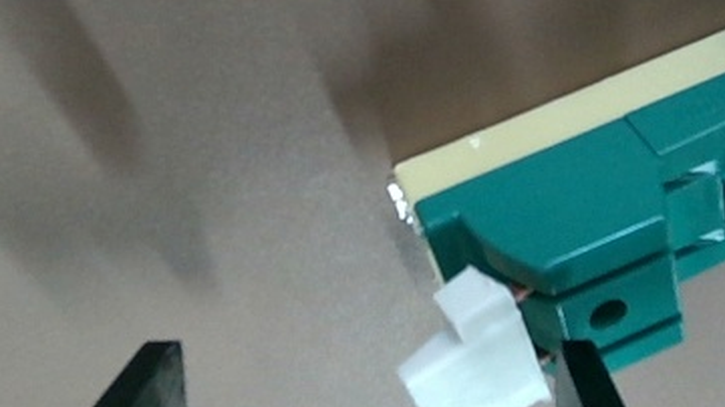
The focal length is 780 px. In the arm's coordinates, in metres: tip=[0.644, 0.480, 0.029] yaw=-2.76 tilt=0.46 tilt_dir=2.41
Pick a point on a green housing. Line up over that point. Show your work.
Green housing: pixel (597, 222)
Going straight down, the gripper lands at: (342, 257)
Offset right in the picture ≈ 0.048 m
Offset up in the picture ≈ 0.033 m
Picture right, in the arm's axes = (cos(yaw), sin(yaw)) = (cos(-2.76), sin(-2.76)) = (-0.928, -0.372)
Picture up, in the arm's axes = (-sin(yaw), cos(yaw)) = (0.372, -0.928)
Move = offset right × picture right + offset up × picture up = 0.048 × (-0.928, -0.372) + 0.033 × (0.372, -0.928) = (-0.032, -0.048) m
Target = tip + move = (0.644, 0.480) + (-0.032, -0.048) = (0.612, 0.432) m
Distance to move = √((-0.032)² + (-0.048)²) = 0.058 m
Lined up before moving (within 0.02 m)? 0.058 ≥ 0.02, so no
